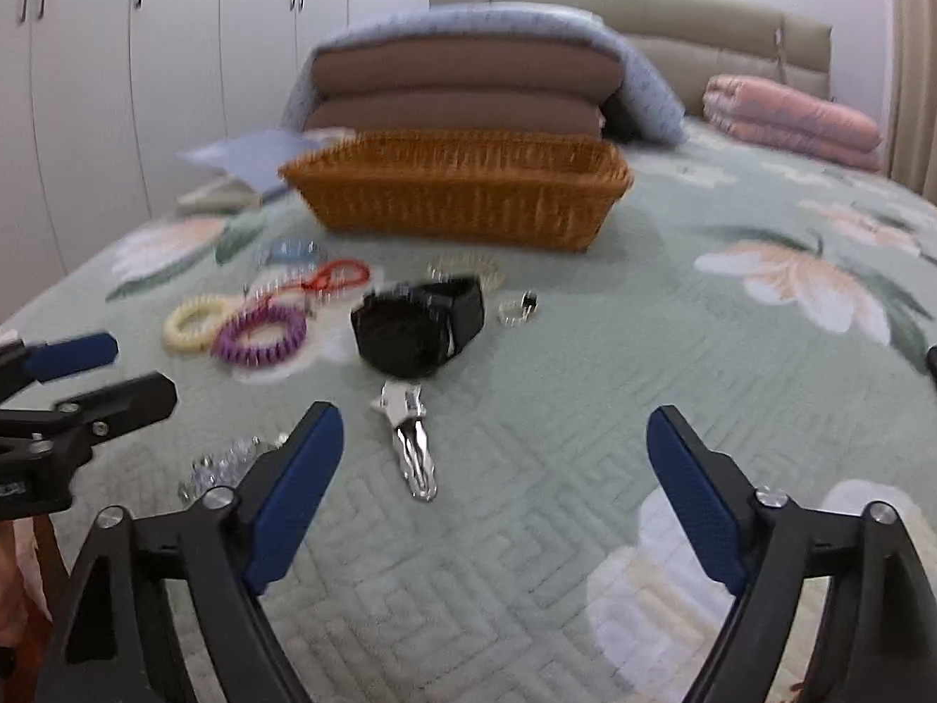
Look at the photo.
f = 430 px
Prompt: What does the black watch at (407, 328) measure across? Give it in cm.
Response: 4.3 centimetres

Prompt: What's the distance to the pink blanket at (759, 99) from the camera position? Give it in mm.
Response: 1075 millimetres

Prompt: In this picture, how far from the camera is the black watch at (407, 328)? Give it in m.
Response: 0.194 metres

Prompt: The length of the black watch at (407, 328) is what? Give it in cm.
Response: 6.4 centimetres

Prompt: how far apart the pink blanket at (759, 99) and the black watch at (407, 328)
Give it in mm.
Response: 1376 millimetres

